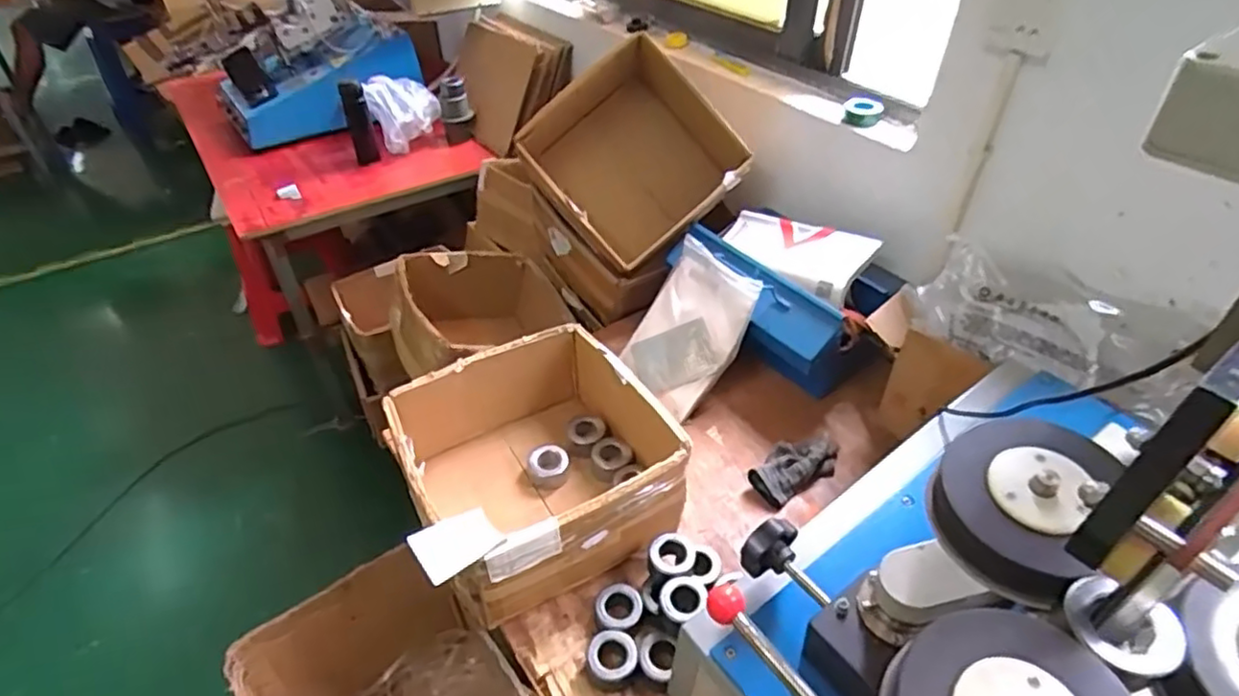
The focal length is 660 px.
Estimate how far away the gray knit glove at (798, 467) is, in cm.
104.5
